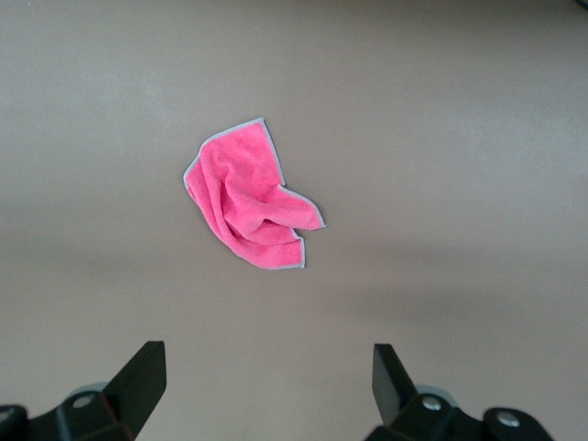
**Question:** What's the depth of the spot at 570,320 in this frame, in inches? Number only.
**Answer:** 23.2

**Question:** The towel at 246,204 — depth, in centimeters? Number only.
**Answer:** 52.3

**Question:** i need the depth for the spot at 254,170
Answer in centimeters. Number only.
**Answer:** 54.5

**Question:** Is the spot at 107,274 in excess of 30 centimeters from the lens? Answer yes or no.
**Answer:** Yes.

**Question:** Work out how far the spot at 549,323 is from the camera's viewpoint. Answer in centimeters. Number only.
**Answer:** 59.1

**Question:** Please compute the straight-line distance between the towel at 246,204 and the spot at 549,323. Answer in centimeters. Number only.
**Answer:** 54.0

